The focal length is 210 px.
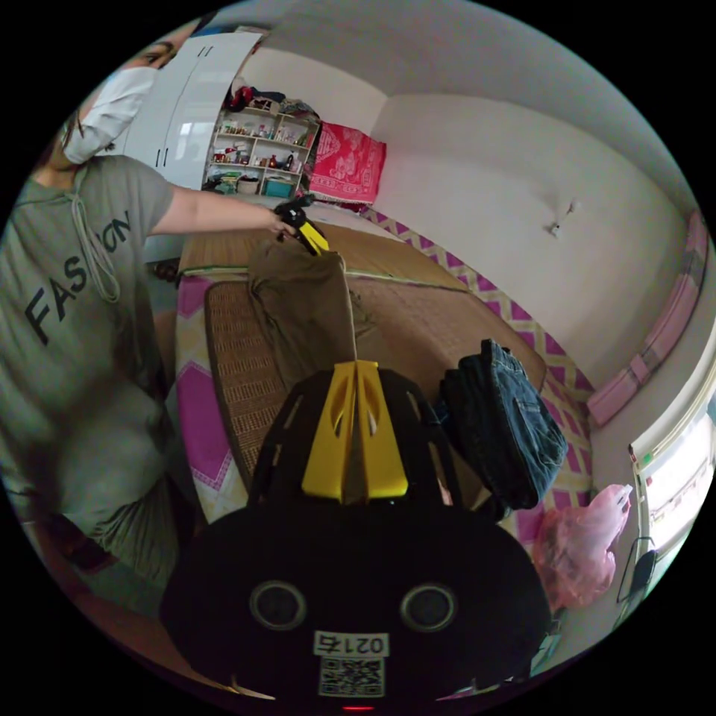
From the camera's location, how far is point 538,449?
0.36 m

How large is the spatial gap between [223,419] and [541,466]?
27.05 inches

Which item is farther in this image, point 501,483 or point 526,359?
point 526,359

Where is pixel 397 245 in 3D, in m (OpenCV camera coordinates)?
(0.364, -1.215, 1.953)

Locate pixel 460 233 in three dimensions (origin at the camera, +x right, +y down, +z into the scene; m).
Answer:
(1.004, -1.336, 1.787)

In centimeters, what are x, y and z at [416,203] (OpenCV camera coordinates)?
(64.7, -190.4, 205.4)

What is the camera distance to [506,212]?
1385mm

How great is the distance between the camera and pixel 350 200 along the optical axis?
2356 millimetres

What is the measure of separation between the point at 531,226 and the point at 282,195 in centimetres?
295.7

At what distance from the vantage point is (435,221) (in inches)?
77.09

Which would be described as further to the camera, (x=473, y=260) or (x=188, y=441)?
(x=473, y=260)

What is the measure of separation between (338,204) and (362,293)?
2.44 metres

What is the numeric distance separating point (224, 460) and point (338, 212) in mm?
2858

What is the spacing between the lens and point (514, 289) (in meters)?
1.53

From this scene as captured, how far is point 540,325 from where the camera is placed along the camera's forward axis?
1414 mm

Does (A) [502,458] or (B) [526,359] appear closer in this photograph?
(A) [502,458]

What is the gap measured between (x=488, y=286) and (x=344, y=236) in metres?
1.37

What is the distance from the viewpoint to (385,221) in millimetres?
2415

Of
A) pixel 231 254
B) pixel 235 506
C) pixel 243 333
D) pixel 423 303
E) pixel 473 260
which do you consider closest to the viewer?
pixel 235 506

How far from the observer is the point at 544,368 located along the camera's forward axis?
1.31 metres

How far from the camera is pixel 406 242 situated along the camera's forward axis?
2272mm

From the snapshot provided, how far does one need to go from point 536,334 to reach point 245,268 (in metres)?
2.10

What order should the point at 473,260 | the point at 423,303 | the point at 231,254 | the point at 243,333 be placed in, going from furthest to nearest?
the point at 473,260, the point at 423,303, the point at 231,254, the point at 243,333
